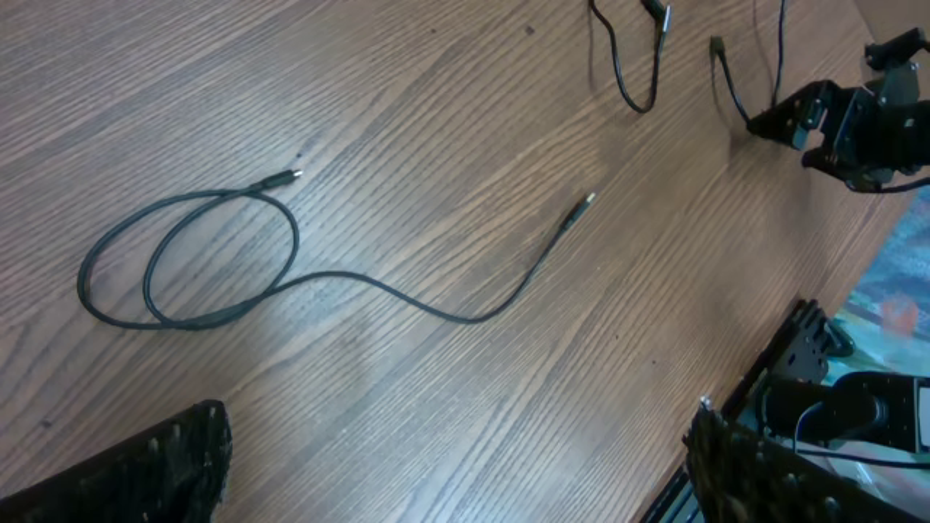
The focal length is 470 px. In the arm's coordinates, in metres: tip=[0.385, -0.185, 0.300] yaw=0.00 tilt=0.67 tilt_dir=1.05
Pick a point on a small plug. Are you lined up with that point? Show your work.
Small plug: at (586, 202)
Spot straight below the gripper: (322, 341)
Error right in the image ≈ 0.252 m
Error up in the image ≈ 0.139 m
Image right, in the arm's axes = (cos(yaw), sin(yaw)) = (cos(0.00), sin(0.00)) = (1.000, 0.000)
Image up, in the arm's axes = (-sin(yaw), cos(yaw)) = (0.000, 1.000)
Move = error right · image right + error up · image up = 0.252 · (1.000, 0.000) + 0.139 · (0.000, 1.000) = (0.252, 0.139) m
Goal = tip + move = (0.385, -0.185) + (0.252, 0.139) = (0.637, -0.046) m
Distance to move = √(0.252² + 0.139²) = 0.288 m
Lined up (within 0.02 m)? 0.288 ≥ 0.02, so no
